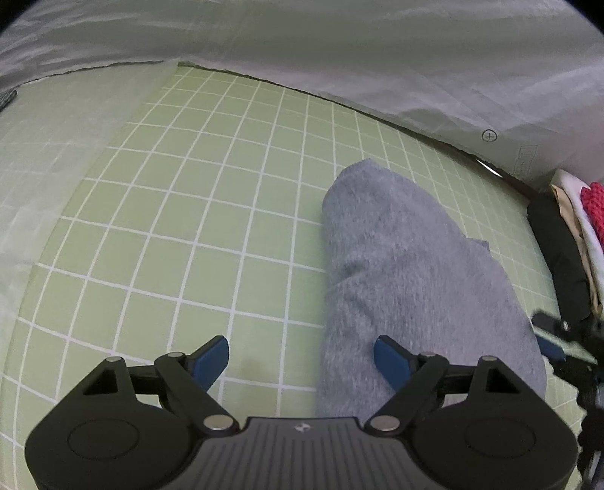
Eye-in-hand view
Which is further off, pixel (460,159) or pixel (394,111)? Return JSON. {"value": "pixel (460,159)"}
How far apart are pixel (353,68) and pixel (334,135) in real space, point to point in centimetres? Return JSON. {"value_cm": 13.6}
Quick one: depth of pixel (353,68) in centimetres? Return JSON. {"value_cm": 33.7}
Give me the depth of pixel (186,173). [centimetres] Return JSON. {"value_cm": 23.4}
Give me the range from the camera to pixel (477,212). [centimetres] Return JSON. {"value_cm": 36.6}
